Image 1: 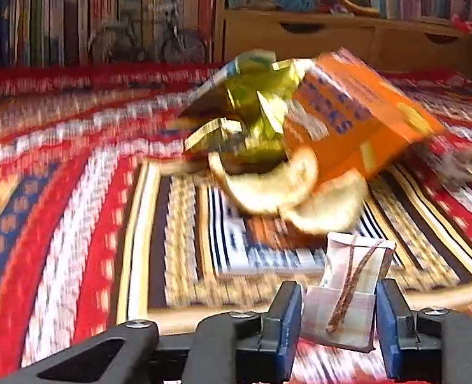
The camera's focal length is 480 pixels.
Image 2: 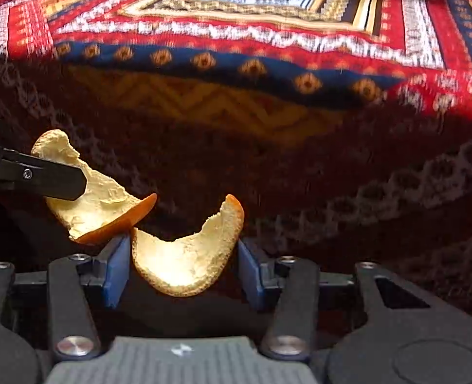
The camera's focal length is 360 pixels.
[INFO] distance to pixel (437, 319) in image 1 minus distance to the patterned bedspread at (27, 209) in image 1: -22.8 cm
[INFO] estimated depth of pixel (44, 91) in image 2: 27.0 cm
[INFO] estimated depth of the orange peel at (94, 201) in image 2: 15.5 cm
